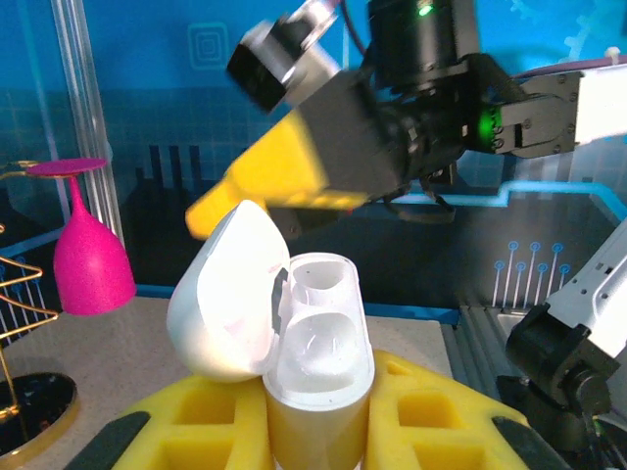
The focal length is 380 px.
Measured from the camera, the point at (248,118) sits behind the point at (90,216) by 26.9 cm.
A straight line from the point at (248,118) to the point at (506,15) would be 45.1 cm long.
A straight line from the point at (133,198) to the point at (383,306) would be 56.1 cm long.
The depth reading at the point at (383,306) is 75.3 cm.
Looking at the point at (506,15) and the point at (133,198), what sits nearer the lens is the point at (506,15).
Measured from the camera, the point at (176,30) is 67.7 cm away.
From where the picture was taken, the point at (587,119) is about 27.9 cm away.
